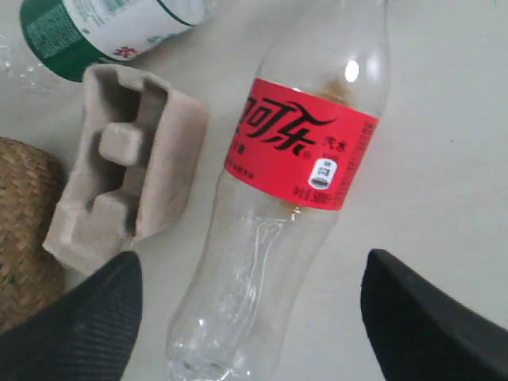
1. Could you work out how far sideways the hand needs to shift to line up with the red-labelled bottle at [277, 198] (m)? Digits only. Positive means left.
-0.012
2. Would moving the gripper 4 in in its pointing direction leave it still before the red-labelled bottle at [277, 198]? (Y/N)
N
